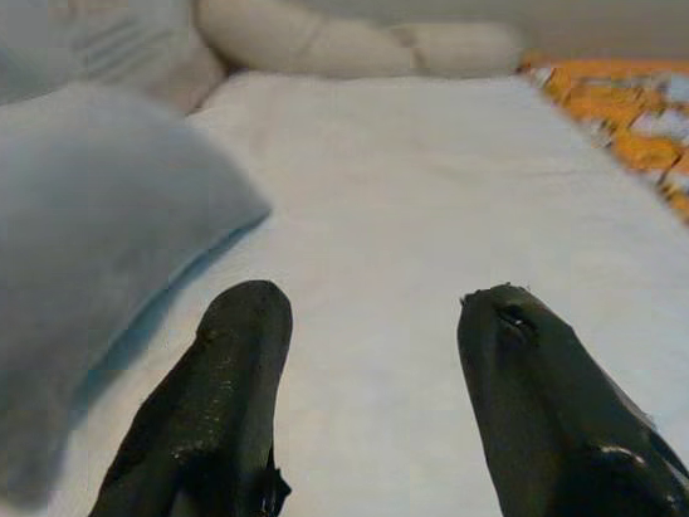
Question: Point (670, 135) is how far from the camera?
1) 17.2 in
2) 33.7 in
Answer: 2

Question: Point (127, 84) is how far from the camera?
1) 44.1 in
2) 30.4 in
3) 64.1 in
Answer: 2

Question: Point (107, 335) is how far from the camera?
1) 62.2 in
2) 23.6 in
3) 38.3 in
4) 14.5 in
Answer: 4

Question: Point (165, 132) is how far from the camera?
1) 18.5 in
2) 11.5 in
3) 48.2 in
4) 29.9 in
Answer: 1

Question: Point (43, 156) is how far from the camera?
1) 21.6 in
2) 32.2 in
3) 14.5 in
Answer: 3

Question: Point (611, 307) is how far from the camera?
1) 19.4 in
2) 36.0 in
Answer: 1

